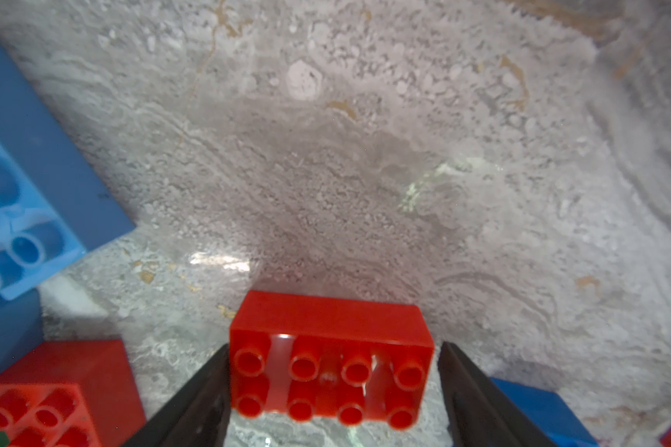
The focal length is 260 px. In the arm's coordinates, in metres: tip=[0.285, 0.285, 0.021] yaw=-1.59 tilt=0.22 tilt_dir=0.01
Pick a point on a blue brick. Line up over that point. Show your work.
Blue brick: pixel (41, 212)
Going straight down, the gripper lands at: (337, 359)
Gap right in the image ≈ -0.079 m
Gap up in the image ≈ 0.054 m
Image right, in the arm's axes = (cos(yaw), sin(yaw)) = (cos(-1.59), sin(-1.59)) = (-0.019, -1.000)
Image up, in the arm's axes = (-sin(yaw), cos(yaw)) = (1.000, -0.019)
Move = gap right * image right + gap up * image up = -0.079 * (-0.019, -1.000) + 0.054 * (1.000, -0.019) = (0.056, 0.078) m
Goal = tip + move = (0.285, 0.285) + (0.056, 0.078) = (0.341, 0.363) m
Distance to move = sqrt(0.056^2 + 0.078^2) = 0.096 m
Lined up before the move (within 0.02 m)? 0.096 >= 0.02, so no
